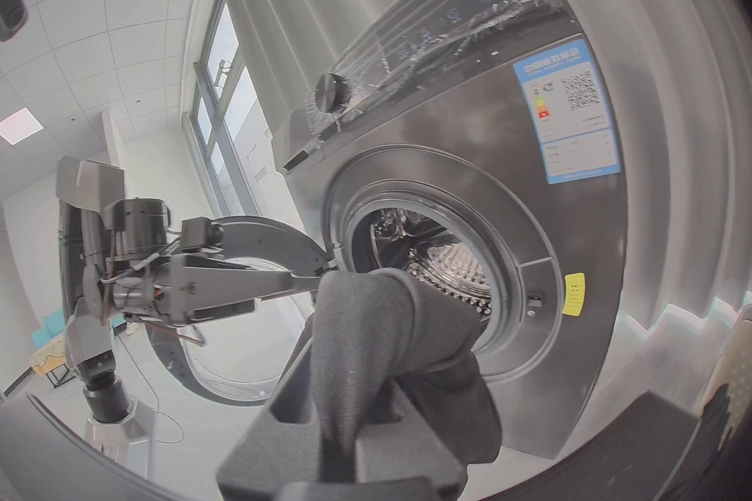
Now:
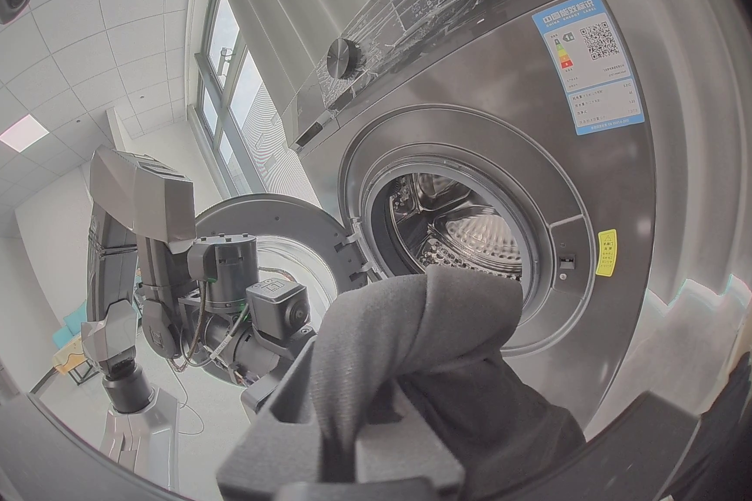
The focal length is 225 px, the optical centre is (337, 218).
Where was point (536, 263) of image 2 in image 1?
[505, 300]
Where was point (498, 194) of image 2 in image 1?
[470, 233]
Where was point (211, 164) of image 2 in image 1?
[202, 173]
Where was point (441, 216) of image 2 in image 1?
[424, 241]
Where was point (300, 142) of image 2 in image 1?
[287, 166]
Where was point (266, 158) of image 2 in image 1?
[256, 170]
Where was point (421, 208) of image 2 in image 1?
[404, 233]
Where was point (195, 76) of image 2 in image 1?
[192, 85]
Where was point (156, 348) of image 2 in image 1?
moved
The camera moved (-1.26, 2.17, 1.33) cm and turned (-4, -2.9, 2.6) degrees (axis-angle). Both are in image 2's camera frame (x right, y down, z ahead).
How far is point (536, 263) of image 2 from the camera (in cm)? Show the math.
Same point in image 1: (505, 300)
Lens distortion: too large to triangulate
Depth ≈ 21.3 cm
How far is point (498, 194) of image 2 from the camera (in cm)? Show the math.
Same point in image 1: (470, 233)
Lens distortion: too large to triangulate
Depth ≈ 22.3 cm
